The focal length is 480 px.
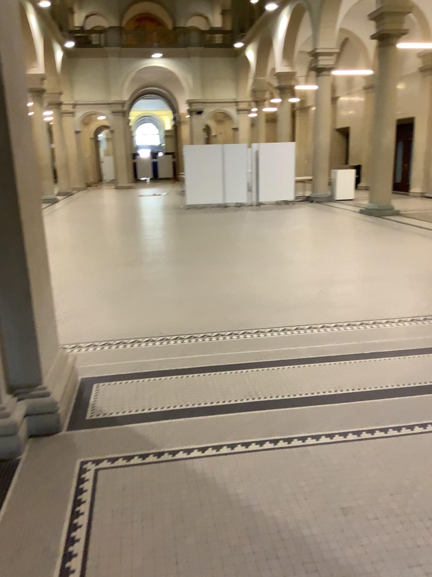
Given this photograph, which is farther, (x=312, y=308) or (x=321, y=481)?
(x=312, y=308)

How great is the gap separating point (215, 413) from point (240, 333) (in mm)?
1391

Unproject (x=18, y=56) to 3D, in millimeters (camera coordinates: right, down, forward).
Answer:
(-1102, -1290, 2653)

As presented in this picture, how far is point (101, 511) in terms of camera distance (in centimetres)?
218

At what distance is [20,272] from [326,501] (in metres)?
1.99

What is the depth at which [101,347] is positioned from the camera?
13.3 feet

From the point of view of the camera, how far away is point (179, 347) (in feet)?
13.3

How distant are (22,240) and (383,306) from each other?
3447 millimetres

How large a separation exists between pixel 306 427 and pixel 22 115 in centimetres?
239

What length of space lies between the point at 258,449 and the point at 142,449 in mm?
631

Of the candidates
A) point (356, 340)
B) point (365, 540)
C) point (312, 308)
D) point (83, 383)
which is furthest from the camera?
point (312, 308)

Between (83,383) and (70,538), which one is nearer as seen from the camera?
(70,538)

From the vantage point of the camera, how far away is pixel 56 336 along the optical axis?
152 inches

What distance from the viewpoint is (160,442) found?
270cm

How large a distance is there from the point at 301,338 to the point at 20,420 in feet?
7.94

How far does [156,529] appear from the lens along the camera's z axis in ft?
6.78

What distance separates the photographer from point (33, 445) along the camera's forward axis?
8.95 ft

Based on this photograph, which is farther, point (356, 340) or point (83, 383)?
point (356, 340)

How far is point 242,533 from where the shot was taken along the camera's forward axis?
2.02m

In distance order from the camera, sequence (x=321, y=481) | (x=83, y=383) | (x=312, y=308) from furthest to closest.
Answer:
(x=312, y=308) → (x=83, y=383) → (x=321, y=481)

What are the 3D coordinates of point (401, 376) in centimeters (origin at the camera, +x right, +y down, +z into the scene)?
(130, 62, 338)

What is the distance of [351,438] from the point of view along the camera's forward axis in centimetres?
270

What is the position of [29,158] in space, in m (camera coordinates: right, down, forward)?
(-1.07, -0.74, 2.74)
